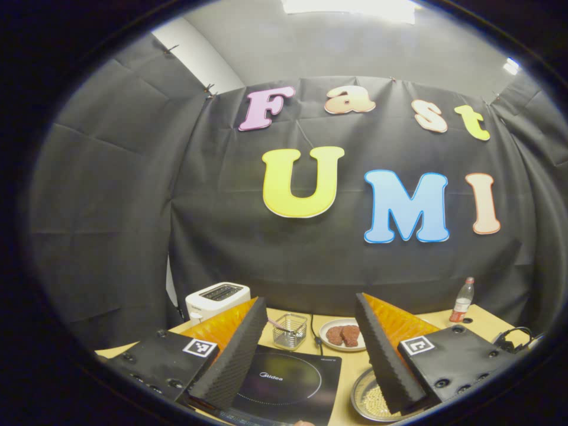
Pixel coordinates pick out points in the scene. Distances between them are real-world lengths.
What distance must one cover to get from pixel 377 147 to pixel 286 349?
92.5 cm

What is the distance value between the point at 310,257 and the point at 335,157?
0.479 meters

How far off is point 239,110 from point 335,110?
21.91 inches

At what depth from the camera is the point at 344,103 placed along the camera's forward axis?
78.0cm

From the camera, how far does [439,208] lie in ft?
1.923

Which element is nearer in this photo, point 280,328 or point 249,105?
point 280,328

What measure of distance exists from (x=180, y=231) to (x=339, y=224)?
0.799 meters

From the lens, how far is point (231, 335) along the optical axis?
9.0 centimetres

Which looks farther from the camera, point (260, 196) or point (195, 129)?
point (195, 129)

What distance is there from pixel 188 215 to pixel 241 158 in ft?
1.416

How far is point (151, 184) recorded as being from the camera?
2.493ft

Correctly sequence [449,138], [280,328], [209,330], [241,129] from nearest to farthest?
1. [209,330]
2. [280,328]
3. [449,138]
4. [241,129]

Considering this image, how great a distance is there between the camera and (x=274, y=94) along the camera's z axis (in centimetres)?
92.1

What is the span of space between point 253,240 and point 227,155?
50.6 centimetres

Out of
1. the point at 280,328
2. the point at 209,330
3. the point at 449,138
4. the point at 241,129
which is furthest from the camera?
the point at 241,129

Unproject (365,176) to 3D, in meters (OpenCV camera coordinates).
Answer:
(0.327, -0.169, 0.699)

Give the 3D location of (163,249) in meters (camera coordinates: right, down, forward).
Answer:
(-0.616, 0.200, 0.801)

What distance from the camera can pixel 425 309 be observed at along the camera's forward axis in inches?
20.98

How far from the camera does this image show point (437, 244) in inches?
22.42

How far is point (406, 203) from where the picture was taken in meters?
0.636

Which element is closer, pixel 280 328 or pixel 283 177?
pixel 280 328

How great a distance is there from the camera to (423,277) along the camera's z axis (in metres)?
0.567

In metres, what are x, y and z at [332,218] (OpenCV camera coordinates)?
(0.188, 0.025, 0.714)
